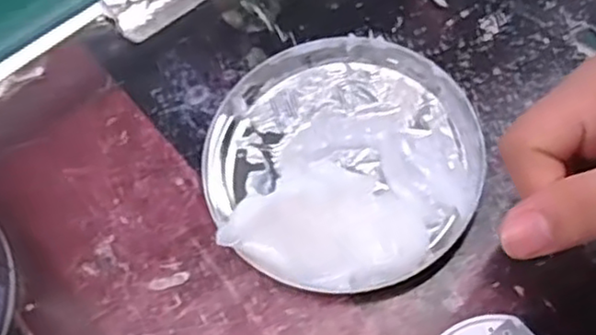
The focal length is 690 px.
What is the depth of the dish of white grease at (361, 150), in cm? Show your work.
Edge pixels: (201, 166), (486, 166)
Physical size ≈ 13.3 cm
Size in pixels = 486 - 201 = 285 px
Depth = focal length · physical size / size in pixels = 690 · 13.3 / 285 = 32.2 cm
